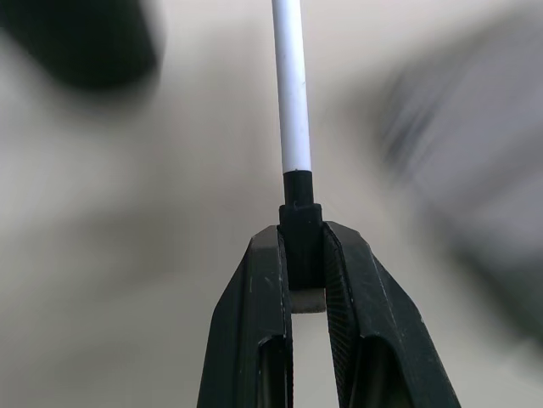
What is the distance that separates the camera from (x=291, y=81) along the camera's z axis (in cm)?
9.9

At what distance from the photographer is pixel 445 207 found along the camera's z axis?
14.9 centimetres

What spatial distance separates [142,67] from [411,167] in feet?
0.44

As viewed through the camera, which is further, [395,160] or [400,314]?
[395,160]

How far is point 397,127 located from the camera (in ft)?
0.52

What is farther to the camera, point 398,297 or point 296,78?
point 296,78

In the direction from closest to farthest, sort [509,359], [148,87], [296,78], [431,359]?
1. [431,359]
2. [296,78]
3. [509,359]
4. [148,87]

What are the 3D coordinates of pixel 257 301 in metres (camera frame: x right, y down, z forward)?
(-0.003, 0.018, 0.064)

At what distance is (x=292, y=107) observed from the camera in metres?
0.10

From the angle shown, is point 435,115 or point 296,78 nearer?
point 296,78

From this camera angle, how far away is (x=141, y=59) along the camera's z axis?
0.15m

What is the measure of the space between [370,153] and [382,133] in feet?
0.04

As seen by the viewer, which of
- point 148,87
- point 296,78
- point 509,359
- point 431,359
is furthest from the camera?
point 148,87

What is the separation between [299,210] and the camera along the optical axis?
9.3cm

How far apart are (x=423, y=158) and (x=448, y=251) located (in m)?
0.04

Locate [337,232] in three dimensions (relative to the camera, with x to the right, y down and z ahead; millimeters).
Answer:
(16, 7, 85)

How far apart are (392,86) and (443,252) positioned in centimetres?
8.4

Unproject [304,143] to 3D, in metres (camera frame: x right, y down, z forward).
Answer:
(0.009, -0.019, 0.098)

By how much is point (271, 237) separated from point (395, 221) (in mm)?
85

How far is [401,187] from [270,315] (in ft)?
0.37

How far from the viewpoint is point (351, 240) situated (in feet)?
0.26

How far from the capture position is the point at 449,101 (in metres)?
0.16

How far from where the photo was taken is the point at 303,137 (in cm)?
9.8
